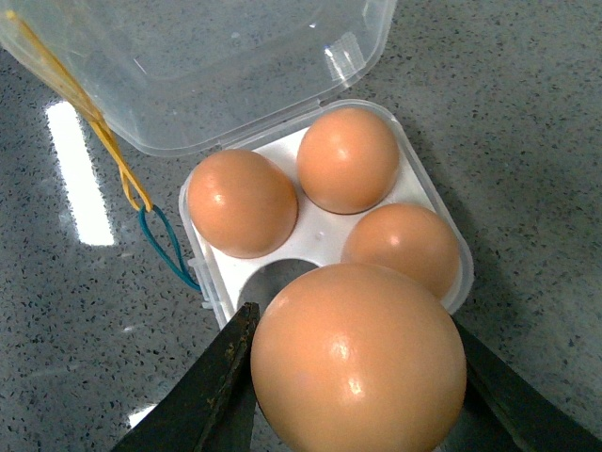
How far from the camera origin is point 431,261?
0.124 m

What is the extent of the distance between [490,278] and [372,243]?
0.080 metres

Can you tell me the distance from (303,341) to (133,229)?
16.1cm

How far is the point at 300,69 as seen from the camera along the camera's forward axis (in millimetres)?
219

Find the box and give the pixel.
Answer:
[427,199]

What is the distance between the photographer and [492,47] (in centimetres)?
21.0

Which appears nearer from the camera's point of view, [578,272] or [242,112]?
[578,272]

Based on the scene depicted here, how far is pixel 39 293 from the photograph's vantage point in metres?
0.196

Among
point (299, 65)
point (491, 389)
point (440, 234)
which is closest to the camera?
point (491, 389)

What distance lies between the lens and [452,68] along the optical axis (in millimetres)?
208

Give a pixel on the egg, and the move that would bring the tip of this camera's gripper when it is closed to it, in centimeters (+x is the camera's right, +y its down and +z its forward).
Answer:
[356,363], offset (0.2, 0.1, -3.5)

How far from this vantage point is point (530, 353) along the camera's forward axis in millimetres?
163

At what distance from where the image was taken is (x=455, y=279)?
13.2 cm

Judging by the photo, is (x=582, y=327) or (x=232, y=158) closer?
(x=232, y=158)

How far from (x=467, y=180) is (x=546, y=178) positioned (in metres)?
0.039

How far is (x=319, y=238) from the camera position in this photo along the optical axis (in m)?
0.154

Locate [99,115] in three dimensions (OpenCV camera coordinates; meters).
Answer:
(-0.060, -0.034, 0.110)

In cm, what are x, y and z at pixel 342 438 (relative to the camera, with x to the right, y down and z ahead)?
(0.7, 3.6, 6.4)
